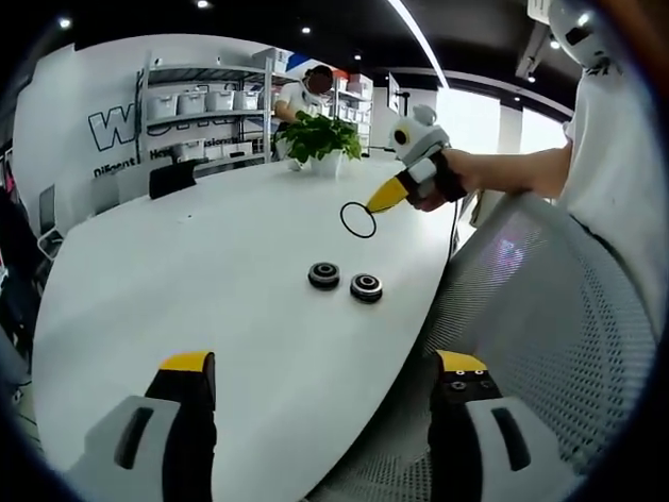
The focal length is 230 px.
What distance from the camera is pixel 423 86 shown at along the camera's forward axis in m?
4.340

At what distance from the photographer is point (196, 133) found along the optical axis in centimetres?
209.0

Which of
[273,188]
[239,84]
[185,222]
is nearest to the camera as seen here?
[185,222]

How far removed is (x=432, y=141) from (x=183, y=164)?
947mm

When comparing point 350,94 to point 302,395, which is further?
point 350,94

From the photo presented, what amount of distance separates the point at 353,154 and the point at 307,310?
2.602 feet

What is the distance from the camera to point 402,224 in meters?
0.517

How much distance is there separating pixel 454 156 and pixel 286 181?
711 millimetres

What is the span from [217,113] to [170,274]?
7.282 feet

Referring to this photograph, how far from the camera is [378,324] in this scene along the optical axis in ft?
0.813

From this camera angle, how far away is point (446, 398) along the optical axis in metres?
0.064

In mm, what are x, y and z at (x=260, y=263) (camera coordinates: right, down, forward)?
(-118, 19, 343)

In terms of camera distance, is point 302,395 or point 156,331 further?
point 156,331

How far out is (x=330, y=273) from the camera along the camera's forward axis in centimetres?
30.0

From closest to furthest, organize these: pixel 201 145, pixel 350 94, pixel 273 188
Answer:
pixel 273 188 < pixel 201 145 < pixel 350 94

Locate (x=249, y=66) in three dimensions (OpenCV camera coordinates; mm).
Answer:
(-1116, -2460, 2067)

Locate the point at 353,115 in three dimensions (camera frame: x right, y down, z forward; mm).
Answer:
(402, -2780, 3997)

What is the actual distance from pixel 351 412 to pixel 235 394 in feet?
0.341

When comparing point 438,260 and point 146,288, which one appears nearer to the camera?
point 146,288

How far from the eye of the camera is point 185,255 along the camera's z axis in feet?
1.138

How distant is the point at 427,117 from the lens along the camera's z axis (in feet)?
0.848

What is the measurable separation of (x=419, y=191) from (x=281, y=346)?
246 millimetres

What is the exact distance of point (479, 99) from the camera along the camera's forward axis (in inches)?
147.61
